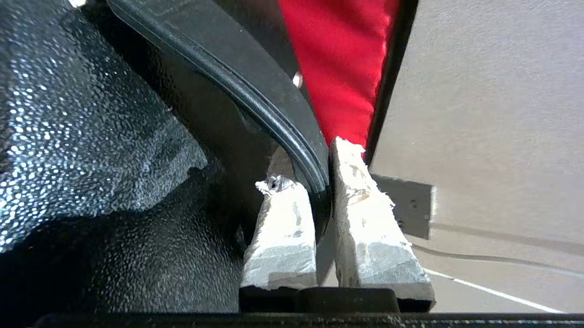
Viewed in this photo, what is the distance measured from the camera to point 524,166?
0.263 m

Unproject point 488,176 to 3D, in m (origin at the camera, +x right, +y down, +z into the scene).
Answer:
(0.199, 0.011, 0.292)

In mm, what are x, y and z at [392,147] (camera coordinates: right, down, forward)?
(107, -19, 311)

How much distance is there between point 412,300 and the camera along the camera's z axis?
0.225 ft

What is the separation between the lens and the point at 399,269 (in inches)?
2.94

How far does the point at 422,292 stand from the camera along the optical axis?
0.070m

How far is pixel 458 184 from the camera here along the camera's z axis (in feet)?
1.044

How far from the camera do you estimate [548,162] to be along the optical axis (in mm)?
255

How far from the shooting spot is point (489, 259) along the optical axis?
0.442 m

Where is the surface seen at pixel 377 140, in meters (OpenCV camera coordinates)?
(0.091, -0.028, 0.311)

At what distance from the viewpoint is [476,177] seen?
300mm

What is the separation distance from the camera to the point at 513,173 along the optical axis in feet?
0.906
